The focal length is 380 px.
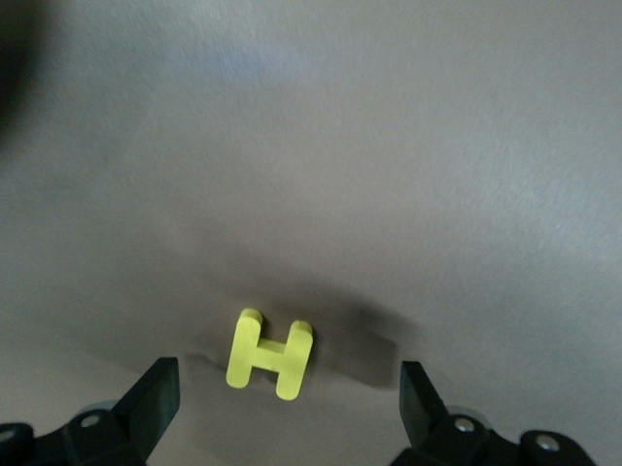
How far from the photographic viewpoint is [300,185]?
0.134m

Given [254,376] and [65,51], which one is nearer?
[65,51]

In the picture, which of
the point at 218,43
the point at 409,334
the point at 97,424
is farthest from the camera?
the point at 409,334

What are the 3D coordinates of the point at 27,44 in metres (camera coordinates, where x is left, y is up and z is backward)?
(0.095, 0.064, -0.125)

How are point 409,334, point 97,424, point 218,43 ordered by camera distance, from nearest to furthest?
1. point 97,424
2. point 218,43
3. point 409,334

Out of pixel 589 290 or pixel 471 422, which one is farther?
pixel 589 290

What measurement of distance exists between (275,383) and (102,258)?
8.4 cm

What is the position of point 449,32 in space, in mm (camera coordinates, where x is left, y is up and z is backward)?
(-43, 66, -120)

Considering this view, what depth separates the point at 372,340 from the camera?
0.485ft

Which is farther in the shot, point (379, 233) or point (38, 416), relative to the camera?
point (38, 416)

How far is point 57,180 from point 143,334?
0.067 meters

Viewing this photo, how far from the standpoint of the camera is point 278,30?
121mm

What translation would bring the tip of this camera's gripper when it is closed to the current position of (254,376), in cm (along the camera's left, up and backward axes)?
(1.4, 0.5, 1.0)

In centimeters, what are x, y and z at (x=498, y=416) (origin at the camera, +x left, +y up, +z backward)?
(-7.6, -7.4, -15.5)

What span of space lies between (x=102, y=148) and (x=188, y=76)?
40mm

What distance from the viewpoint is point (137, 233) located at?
0.460 feet

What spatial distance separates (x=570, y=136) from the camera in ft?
0.414

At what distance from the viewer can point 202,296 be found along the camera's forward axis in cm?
14.6

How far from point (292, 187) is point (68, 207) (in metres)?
0.084

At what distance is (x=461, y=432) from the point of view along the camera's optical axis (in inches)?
3.98

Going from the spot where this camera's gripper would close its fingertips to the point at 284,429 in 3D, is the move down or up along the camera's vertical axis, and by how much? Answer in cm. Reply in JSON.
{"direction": "down", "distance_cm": 2.0}

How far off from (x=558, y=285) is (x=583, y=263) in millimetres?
12

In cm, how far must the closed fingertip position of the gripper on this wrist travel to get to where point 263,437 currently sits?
2.7

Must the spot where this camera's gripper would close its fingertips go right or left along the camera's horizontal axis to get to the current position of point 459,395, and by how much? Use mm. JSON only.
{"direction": "right", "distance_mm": 70}

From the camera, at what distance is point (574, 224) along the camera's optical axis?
134 millimetres

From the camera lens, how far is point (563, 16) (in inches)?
4.62

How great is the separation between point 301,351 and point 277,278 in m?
0.029
